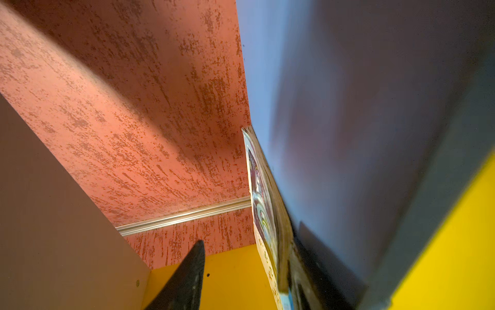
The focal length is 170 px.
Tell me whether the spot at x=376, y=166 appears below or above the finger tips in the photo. above
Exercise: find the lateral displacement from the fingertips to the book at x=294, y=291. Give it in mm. right 26 mm
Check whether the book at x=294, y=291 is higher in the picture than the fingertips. no
